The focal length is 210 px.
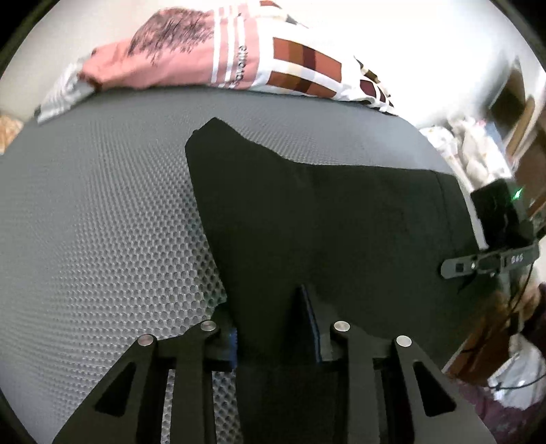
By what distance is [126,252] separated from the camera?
0.126 m

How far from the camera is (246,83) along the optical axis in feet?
0.949

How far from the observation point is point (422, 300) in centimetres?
14.7

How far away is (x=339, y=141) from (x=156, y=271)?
29.1cm

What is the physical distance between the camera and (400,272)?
156mm

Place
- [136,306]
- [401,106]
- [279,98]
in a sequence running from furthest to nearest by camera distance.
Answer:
1. [401,106]
2. [279,98]
3. [136,306]

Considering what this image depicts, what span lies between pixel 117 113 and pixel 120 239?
224 mm

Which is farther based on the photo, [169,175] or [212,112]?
[212,112]

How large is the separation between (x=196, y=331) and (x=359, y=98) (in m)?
0.532

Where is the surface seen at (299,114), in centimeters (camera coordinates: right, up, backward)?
(4.1, 18.8, -30.1)

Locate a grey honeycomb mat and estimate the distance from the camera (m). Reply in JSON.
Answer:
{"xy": [102, 222], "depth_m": 0.130}

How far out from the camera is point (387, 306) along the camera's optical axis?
14.1 centimetres

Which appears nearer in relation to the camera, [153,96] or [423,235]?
[423,235]

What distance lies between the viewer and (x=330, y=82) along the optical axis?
329 millimetres

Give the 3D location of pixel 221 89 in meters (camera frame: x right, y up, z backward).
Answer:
(-0.089, 0.244, -0.296)

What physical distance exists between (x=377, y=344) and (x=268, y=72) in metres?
0.373

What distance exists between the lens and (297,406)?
91 mm

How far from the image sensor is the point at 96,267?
112 millimetres
